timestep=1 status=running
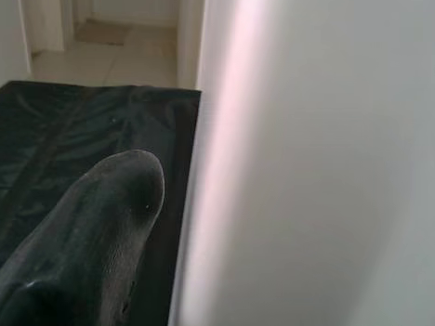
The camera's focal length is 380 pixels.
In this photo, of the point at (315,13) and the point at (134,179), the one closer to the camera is the point at (315,13).
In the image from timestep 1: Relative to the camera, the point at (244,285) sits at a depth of 62 millimetres.
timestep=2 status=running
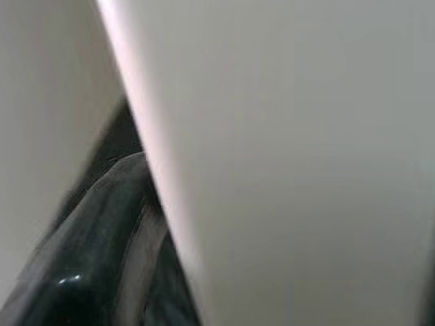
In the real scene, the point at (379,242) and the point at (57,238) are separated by 52 millimetres, point to point.
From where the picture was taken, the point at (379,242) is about 60 millimetres away.
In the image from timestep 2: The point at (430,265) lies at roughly 63 millimetres from the camera.
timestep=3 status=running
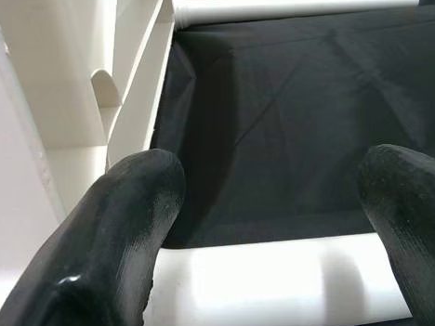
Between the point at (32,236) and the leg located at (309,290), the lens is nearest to the point at (32,236).
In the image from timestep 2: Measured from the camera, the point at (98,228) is 62 millimetres away.
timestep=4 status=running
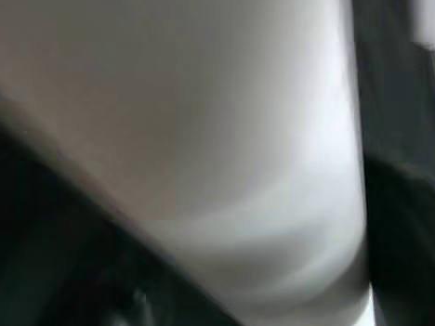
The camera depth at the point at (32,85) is 63 millimetres.
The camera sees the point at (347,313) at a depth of 74 millimetres.
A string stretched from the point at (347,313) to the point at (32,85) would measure 71 millimetres.
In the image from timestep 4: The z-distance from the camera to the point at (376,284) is 67 millimetres.
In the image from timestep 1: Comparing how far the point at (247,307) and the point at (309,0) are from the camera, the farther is the point at (247,307).
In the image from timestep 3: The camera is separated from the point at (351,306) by 137 millimetres.
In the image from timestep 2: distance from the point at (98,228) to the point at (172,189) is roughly 13 millimetres
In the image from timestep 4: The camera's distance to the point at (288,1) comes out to 61 millimetres.
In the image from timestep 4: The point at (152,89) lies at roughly 62 millimetres from the camera.
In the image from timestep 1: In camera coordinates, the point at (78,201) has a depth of 67 millimetres.
